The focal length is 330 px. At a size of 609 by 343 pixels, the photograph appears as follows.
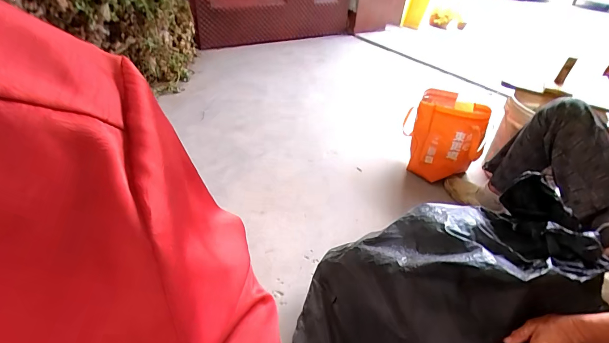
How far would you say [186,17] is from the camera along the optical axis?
1.808m

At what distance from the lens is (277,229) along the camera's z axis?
39.52 inches

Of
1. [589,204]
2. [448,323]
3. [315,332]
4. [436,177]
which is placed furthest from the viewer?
[436,177]

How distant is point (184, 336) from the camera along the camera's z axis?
170mm

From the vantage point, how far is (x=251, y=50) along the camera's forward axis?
2472mm

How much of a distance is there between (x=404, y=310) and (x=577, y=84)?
4.305 feet

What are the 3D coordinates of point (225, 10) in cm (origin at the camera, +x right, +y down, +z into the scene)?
(-53.7, -108.4, 220.4)

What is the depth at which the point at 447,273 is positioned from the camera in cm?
56.0

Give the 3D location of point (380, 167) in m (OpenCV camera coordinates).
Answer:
(0.307, -0.015, 1.322)

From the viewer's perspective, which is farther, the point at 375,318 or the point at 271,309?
the point at 375,318

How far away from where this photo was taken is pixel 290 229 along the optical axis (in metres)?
1.002

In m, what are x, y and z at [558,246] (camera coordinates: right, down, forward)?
(0.477, 0.140, 0.613)

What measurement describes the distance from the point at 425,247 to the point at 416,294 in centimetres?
9.9

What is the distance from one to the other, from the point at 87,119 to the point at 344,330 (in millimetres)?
626

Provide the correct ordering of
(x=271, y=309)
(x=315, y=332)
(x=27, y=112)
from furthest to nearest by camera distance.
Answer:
1. (x=315, y=332)
2. (x=271, y=309)
3. (x=27, y=112)

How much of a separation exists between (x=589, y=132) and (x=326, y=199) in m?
0.715

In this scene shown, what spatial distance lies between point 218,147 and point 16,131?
1.282 meters

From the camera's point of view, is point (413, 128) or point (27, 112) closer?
point (27, 112)

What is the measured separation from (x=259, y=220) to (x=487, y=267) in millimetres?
649

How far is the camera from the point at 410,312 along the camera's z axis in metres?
0.569

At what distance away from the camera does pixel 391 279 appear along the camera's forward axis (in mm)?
596

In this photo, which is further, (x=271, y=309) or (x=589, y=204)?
(x=589, y=204)

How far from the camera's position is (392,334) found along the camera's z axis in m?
0.577
